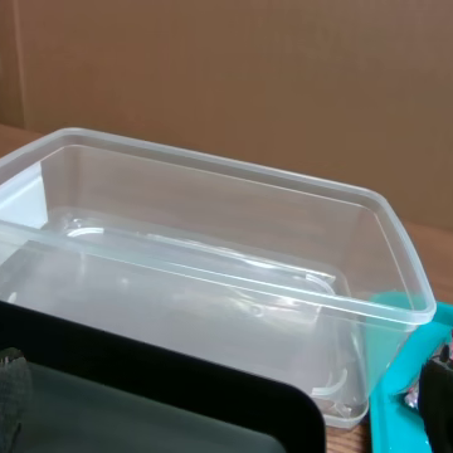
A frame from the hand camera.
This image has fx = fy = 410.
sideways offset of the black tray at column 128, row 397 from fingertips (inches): left: 2.5
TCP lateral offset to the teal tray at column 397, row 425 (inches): right: 4.7
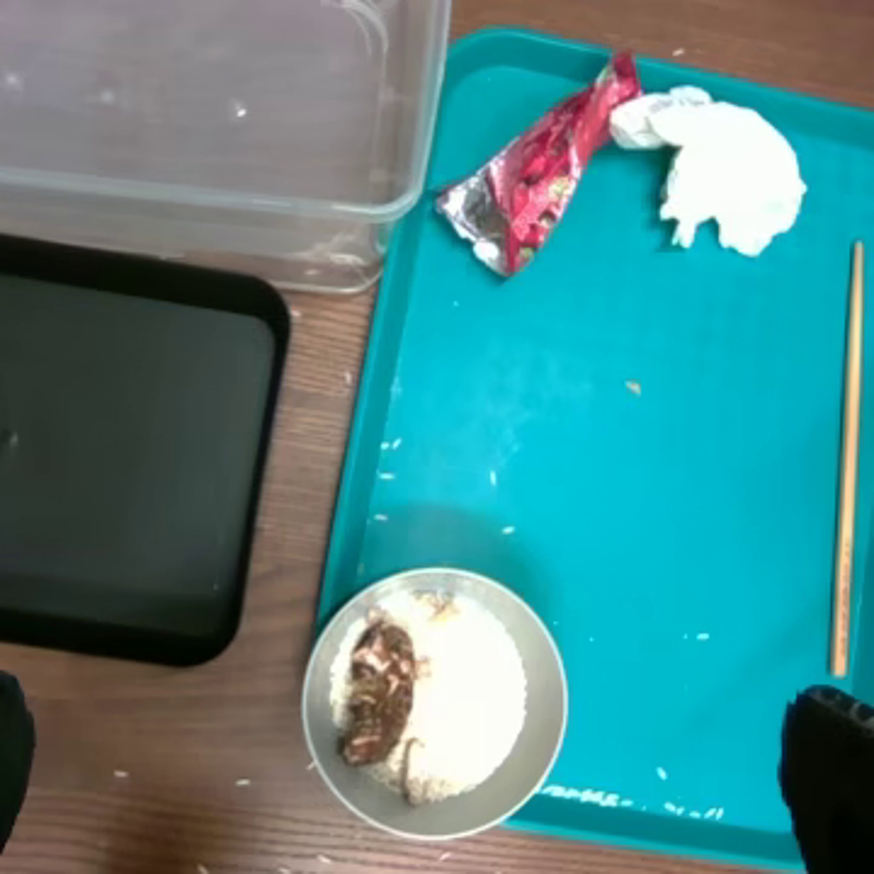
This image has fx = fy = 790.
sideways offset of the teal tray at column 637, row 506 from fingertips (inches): right: 4.7
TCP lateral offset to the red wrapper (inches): right: 1.8
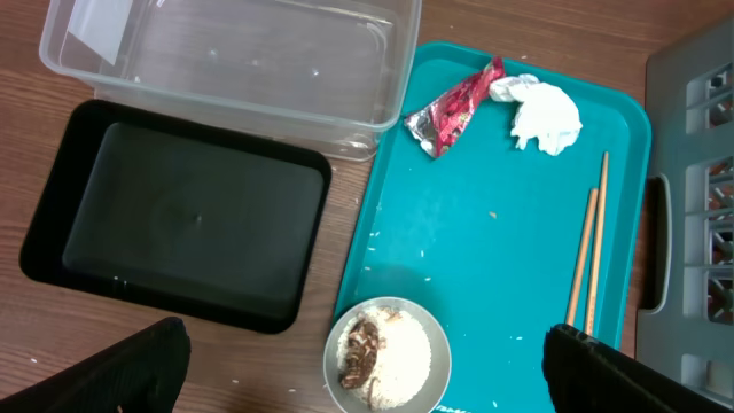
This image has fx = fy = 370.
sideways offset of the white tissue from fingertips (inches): right: 7.6
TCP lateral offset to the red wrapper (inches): right: 2.9
